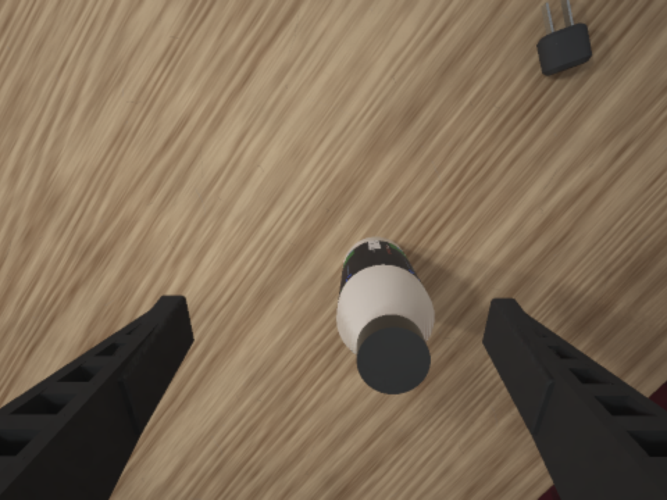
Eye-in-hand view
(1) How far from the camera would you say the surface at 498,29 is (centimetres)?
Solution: 24.4
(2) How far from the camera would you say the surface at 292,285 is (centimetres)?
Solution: 29.3
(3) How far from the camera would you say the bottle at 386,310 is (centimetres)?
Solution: 16.3
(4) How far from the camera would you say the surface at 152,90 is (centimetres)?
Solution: 26.8
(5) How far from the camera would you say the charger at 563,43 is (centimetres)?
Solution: 22.7
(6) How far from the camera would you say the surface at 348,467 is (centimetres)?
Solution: 32.6
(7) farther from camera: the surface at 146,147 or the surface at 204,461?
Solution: surface at 204,461
